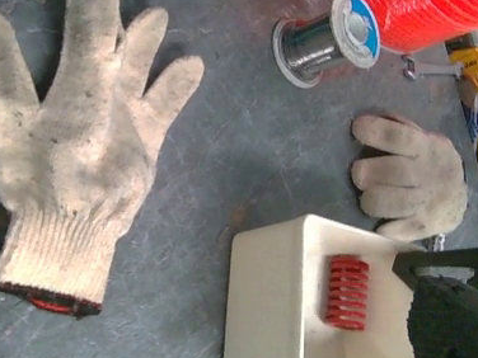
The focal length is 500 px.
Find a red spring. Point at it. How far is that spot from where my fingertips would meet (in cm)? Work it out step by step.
Where the fingertips would meet: pixel (195, 336), depth ≈ 9.5 cm
Red spring: pixel (346, 292), depth ≈ 39.5 cm
Ahead = object depth − fingertip depth = 39.5 − 9.5 = 30.0 cm
Right of the fingertips ≈ 12.0 cm
Down from the fingertips ≈ 7.0 cm
Total distance = √(ahead² + right² + down²) = √(30.0² + 12.0² + 7.0²) = 33.1 cm
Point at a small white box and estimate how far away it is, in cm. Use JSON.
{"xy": [271, 312], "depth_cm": 31.1}
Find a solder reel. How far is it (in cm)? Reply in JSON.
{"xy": [322, 41], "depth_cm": 40.7}
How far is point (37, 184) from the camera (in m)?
0.261
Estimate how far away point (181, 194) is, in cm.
34.5
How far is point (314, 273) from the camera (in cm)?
39.9
